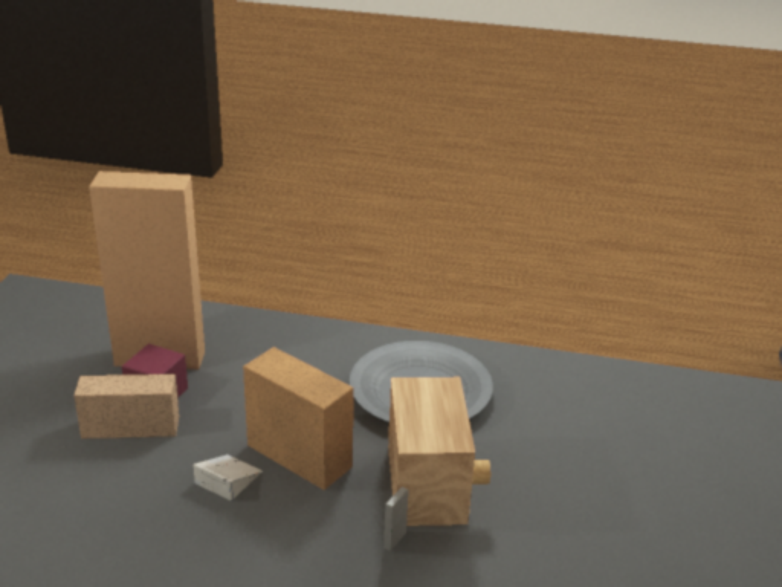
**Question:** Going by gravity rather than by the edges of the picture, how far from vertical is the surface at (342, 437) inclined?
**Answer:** About 0°.

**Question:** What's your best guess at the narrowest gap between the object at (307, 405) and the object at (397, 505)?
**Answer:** About 86mm.

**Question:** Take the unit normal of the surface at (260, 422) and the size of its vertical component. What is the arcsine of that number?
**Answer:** About 0°.

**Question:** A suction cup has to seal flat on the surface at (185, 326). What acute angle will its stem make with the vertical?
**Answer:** About 90°.

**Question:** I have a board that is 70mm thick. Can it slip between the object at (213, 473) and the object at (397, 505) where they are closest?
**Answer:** Yes.

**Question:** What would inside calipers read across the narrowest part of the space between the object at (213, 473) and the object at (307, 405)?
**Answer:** About 17mm.

